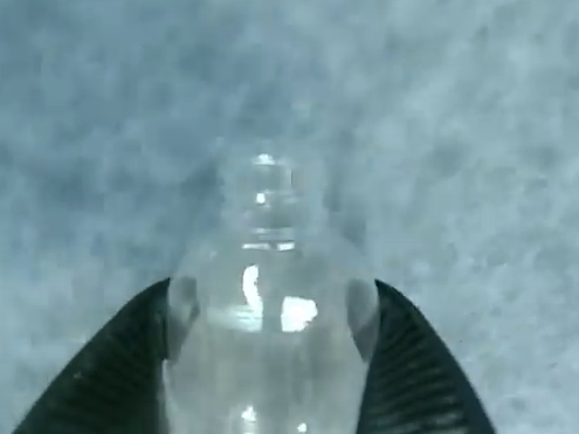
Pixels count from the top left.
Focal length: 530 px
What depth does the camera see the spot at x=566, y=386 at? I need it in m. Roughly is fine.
About 0.14 m from the camera.

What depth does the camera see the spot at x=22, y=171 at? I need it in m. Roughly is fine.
About 0.11 m from the camera.

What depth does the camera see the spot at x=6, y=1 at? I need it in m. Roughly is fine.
About 0.10 m from the camera.

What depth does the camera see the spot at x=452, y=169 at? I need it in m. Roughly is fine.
About 0.11 m from the camera.

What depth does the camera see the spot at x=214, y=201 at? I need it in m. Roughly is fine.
About 0.11 m from the camera.

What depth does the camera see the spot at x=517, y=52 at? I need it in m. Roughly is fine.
About 0.10 m from the camera.

